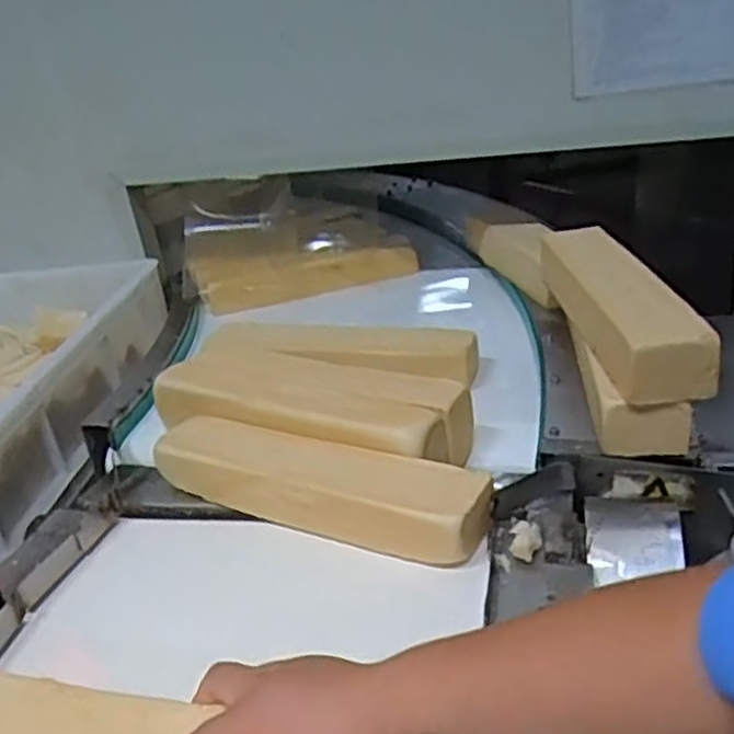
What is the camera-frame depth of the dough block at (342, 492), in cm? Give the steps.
Opposite edges: (152, 453), (488, 528)
Actual size parallel to the image plane ≈ 33.6 cm
Apparent size = √((488 − 152)² + (528 − 453)²) = 344 px
Focal length ≈ 780 px
Distance from the camera = focal length × actual size ÷ apparent size = 780 × 33.6 ÷ 344 = 76.2 cm
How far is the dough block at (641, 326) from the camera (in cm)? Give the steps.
Opposite edges: (574, 230), (694, 401)
Actual size parallel to the image plane ≈ 22.1 cm
Apparent size = √((694 − 574)² + (401 − 230)²) = 209 px
Distance from the camera = focal length × actual size ÷ apparent size = 780 × 22.1 ÷ 209 = 82.5 cm
